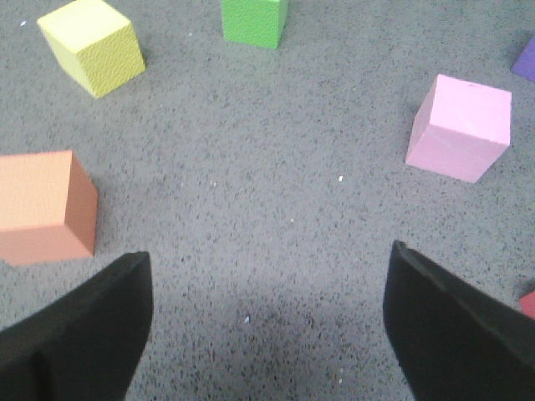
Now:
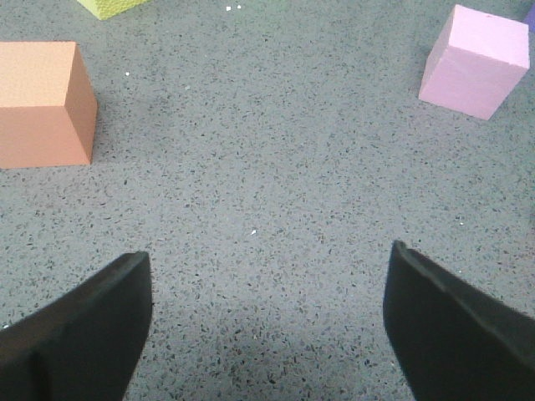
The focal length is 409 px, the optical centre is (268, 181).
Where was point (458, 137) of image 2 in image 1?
[444, 204]
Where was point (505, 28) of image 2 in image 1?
[487, 98]
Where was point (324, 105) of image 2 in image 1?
[314, 176]
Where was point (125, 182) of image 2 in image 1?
hidden
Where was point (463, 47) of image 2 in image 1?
[444, 125]
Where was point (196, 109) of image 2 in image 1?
[191, 190]
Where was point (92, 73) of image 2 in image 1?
[91, 158]
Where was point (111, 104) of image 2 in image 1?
[110, 190]
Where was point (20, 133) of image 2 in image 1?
[26, 244]
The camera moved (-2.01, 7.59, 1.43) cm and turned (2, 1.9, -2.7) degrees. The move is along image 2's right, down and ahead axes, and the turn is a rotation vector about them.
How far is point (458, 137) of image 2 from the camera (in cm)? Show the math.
Same point in image 1: (444, 204)
Lens distortion: small
Without the rotation = (444, 204) rotated by (-2, -1.9, 2.7) degrees = (427, 226)
Shift in y = 226 - 137 = 89 px
Pixels from centre = 226 - 181 = 45 px
Depth = (focal length · move down - pixels from centre · move ahead) / shift = (409 · 7.59 - 45 · 1.43) / 89 = (3104.31 - 64.35) / 89 = 3039.96 / 89 = 34.2 cm
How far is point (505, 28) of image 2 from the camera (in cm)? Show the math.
Same point in image 1: (487, 98)
Lens distortion: small
Without the rotation = (487, 98) rotated by (-2, -1.9, 2.7) degrees = (472, 124)
Shift in y = 124 - 28 = 96 px
Pixels from centre = 124 - 181 = -57 px
Depth = (focal length · move down - pixels from centre · move ahead) / shift = (409 · 7.59 - (-57) · 1.43) / 96 = (3104.31 - (-81.51)) / 96 = 3185.82 / 96 = 33.2 cm
